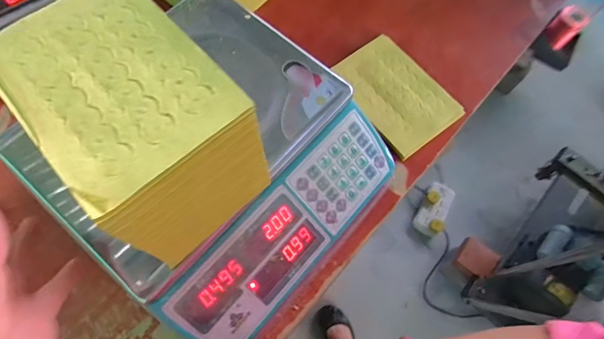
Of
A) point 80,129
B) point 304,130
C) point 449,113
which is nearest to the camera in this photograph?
point 80,129

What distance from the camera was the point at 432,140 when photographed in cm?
48.5

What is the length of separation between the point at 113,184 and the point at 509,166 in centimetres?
151.4

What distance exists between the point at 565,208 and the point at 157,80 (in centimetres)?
149.9

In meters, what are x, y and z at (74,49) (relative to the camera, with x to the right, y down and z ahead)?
(-0.157, -0.083, 0.251)

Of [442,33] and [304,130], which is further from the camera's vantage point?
[442,33]

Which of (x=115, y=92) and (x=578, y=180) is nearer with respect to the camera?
(x=115, y=92)

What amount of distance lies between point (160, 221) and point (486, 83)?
18.75 inches

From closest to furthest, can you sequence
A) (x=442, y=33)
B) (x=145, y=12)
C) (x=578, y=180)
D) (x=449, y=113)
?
(x=145, y=12) < (x=449, y=113) < (x=442, y=33) < (x=578, y=180)

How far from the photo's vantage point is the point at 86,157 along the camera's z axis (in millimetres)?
221

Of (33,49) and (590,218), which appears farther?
(590,218)

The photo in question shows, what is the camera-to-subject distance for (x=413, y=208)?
1.37 metres

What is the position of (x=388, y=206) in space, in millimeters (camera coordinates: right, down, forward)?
(111, 47, 466)

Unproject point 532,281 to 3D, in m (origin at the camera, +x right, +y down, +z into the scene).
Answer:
(0.630, 0.308, 0.993)

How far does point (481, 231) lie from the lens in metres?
1.52

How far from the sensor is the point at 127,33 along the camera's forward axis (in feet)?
0.84

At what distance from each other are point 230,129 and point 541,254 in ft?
3.59

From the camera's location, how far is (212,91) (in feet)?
0.79

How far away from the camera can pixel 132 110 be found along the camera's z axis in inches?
9.26

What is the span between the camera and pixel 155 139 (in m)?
0.23

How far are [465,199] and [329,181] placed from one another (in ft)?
4.30

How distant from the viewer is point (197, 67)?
247 millimetres

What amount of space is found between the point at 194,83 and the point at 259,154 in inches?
3.07
